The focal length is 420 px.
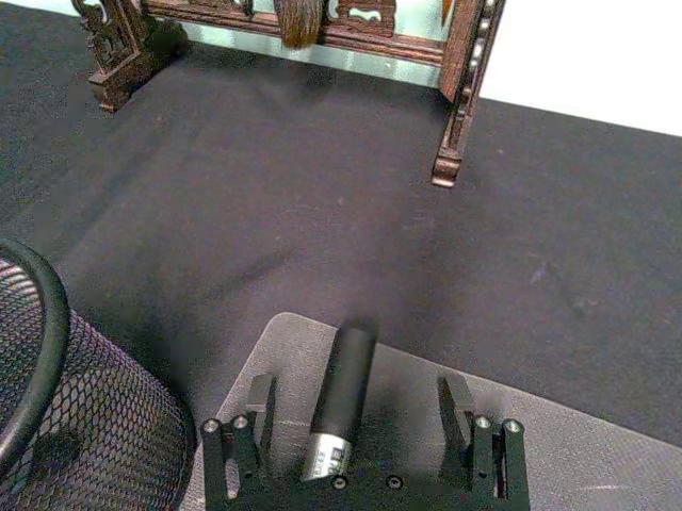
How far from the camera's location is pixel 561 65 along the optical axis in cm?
27.3

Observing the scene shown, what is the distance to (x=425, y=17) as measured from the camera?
26.3cm

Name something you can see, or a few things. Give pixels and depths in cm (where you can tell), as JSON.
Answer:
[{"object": "clear mat", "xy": [597, 459]}, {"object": "marker", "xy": [341, 399], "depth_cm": 16.3}, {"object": "pen holder", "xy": [108, 448], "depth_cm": 11.8}]

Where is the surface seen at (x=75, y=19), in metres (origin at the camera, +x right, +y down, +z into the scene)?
(-0.251, -0.226, 0.397)

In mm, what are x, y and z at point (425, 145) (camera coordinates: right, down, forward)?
(58, -74, 279)

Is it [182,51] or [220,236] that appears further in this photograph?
[182,51]

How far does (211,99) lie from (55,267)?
16.4cm

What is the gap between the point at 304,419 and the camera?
17.7 centimetres

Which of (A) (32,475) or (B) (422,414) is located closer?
(A) (32,475)

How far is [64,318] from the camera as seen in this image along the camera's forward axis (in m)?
0.098

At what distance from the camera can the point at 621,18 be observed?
241mm

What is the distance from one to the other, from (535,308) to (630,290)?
5.1 cm

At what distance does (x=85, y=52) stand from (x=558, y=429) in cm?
44.1

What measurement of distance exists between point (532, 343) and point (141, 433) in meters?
0.167

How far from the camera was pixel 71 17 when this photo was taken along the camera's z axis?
1.307 ft

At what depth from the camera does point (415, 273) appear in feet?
0.722

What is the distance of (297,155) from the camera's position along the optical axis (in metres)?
0.276

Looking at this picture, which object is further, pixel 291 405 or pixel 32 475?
pixel 291 405
